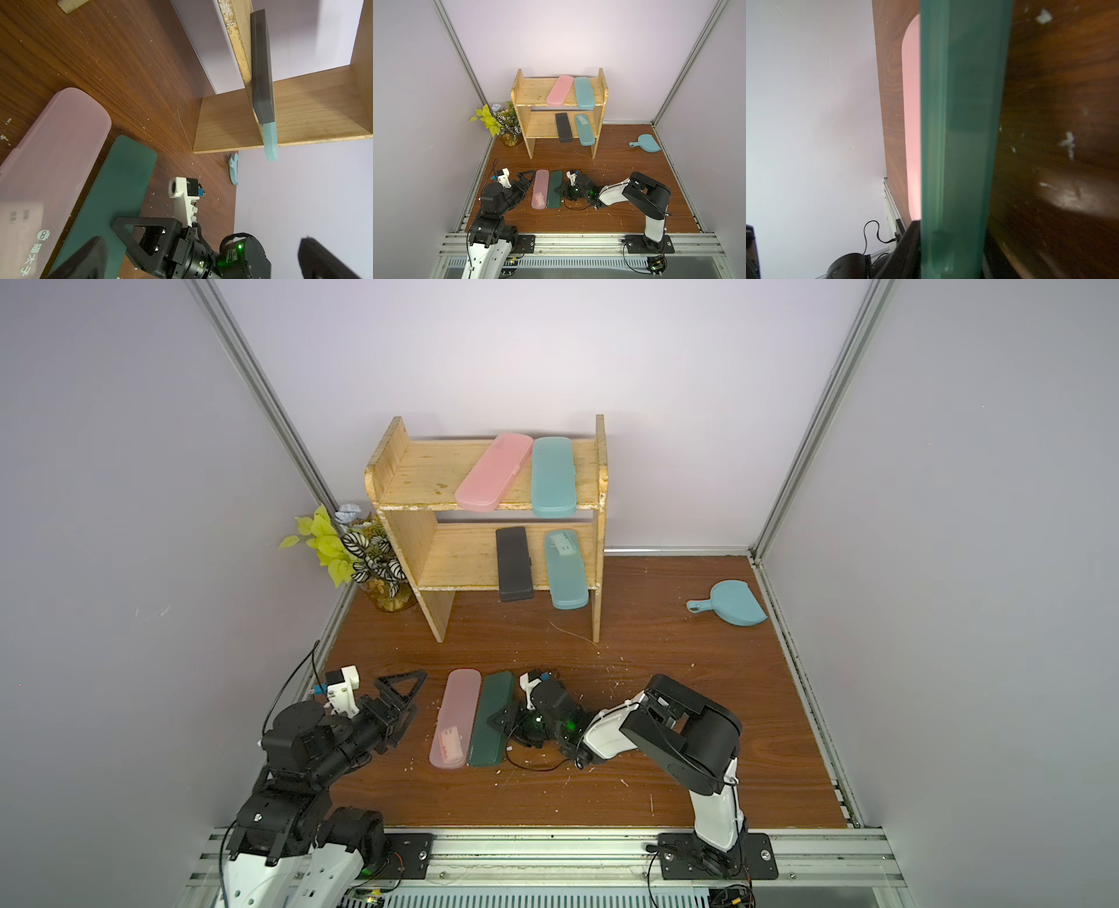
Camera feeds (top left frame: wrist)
The forward offset of the printed card seen at x=14, y=226 from the gripper's fingertips along the tool axis is 6 cm.
To reach the printed card seen at x=14, y=226, the hand has to go left.
